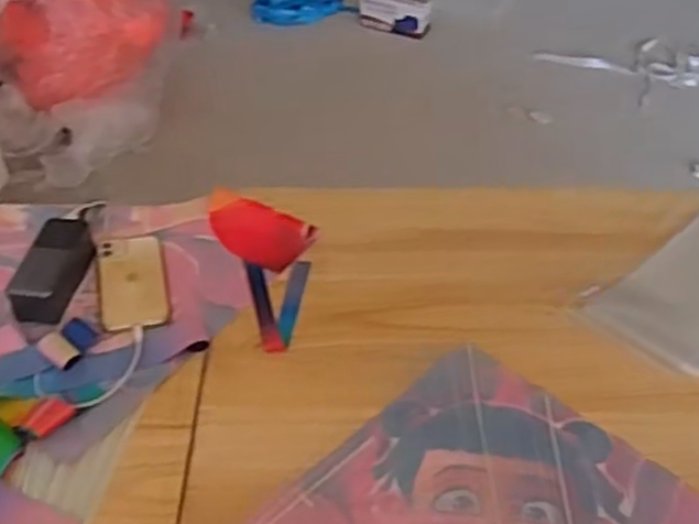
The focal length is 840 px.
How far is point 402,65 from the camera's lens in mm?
2441

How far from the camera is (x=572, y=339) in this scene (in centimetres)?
96.3

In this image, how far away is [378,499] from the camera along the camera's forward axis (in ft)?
2.561

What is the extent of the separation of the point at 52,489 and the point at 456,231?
545 mm

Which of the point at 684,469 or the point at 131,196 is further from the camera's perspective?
the point at 131,196

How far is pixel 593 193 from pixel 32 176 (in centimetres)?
133.7

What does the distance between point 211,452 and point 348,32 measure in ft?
6.089

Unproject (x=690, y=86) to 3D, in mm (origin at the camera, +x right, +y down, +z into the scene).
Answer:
(903, -465, 2214)

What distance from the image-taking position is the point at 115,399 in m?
0.856

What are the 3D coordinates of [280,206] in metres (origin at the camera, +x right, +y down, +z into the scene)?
(-0.090, -0.072, 1.092)

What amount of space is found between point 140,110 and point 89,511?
4.791 ft

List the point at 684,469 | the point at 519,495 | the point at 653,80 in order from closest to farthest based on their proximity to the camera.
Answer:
the point at 519,495
the point at 684,469
the point at 653,80

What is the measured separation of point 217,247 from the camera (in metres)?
1.030

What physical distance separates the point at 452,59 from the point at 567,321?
1.573 meters

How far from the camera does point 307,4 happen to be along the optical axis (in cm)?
252.7

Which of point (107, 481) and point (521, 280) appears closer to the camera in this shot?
point (107, 481)

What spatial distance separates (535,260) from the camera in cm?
99.5

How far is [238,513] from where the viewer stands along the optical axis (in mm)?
765

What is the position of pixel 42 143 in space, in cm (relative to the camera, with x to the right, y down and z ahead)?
(-71.8, -27.7, 197.3)

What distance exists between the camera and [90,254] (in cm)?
98.9

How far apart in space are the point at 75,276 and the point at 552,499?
56.3 cm

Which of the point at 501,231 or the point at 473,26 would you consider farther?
the point at 473,26

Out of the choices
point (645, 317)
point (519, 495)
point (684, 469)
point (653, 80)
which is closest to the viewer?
point (519, 495)
